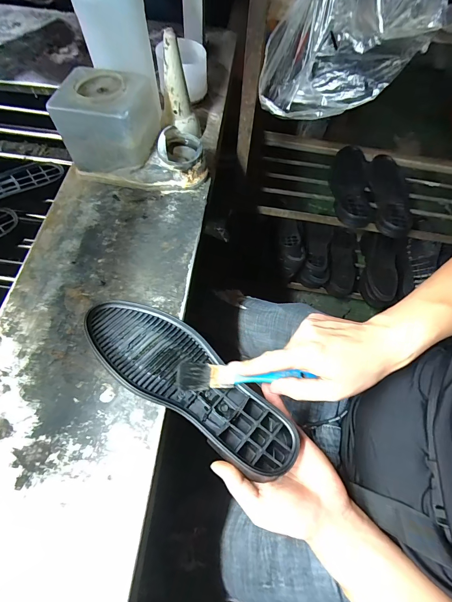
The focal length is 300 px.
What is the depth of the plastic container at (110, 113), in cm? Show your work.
Endpoints: (49, 115), (160, 115)
Actual span ≈ 16.6 cm
Apparent span = 160 - 49 = 111 px
Distance from the camera = focal length × actual span / apparent span = 300 × 16.6 / 111 = 44.9 cm
